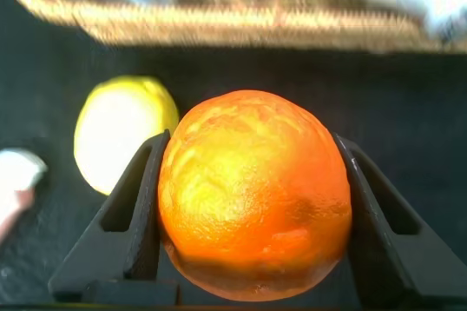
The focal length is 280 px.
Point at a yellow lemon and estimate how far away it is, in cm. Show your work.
Pixel: (121, 129)
Edge pixels: (76, 165), (160, 83)
Span in the image = √((160 - 76)² + (165 - 83)²) = 117 px
True span ≈ 7.4 cm
Depth = focal length × true span / span in the image = 280 × 7.4 / 117 = 17.7 cm
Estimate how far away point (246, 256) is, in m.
0.081
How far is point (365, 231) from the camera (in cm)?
8.9
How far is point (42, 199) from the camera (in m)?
0.229
